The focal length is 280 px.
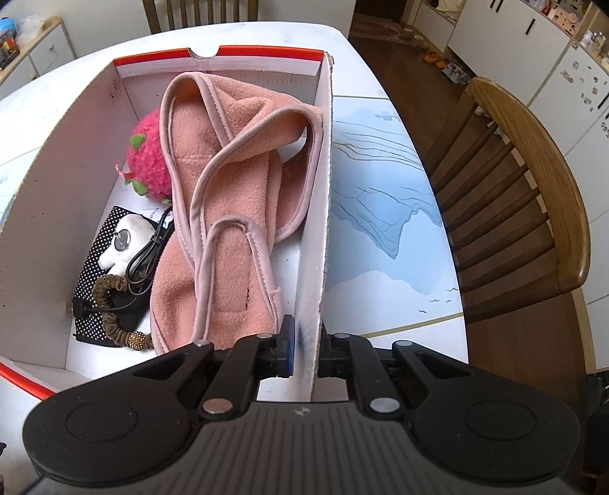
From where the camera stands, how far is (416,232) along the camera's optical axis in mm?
255

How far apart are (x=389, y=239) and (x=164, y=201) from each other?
20.4 centimetres

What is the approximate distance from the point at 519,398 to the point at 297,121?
0.526 ft

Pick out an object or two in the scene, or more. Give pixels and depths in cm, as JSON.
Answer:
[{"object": "box", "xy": [76, 183], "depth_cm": 16.5}, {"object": "pink fleece scarf", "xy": [236, 198], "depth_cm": 16.4}]

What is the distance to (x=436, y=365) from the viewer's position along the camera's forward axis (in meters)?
0.071

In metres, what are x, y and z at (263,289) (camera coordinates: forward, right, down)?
(0.162, -0.024, 0.022)

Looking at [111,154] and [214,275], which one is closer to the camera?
[214,275]

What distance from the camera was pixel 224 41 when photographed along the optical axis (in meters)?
0.369

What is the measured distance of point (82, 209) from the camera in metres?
0.183

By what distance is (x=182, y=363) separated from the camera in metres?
0.073

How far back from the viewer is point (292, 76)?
19.3 centimetres

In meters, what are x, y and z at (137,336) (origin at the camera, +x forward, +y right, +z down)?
(0.180, -0.127, 0.065)

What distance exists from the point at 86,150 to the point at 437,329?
1.081 feet

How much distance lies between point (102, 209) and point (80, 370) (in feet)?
0.495

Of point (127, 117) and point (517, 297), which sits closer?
point (127, 117)

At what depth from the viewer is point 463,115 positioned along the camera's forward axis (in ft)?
1.485

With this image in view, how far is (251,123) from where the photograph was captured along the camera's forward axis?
0.516 ft
